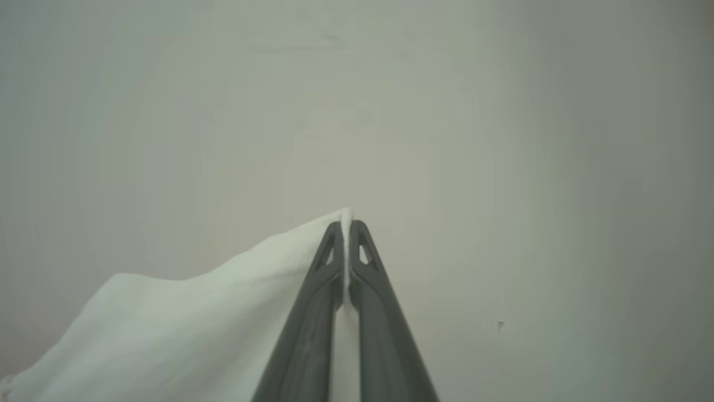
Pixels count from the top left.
In camera coordinates, point (x=196, y=205) has a depth of 25.5 centimeters.
Point (x=396, y=154) has a depth from the camera of 27.4 centimeters.
The photo places point (x=143, y=137) at a depth of 24.1 centimeters.
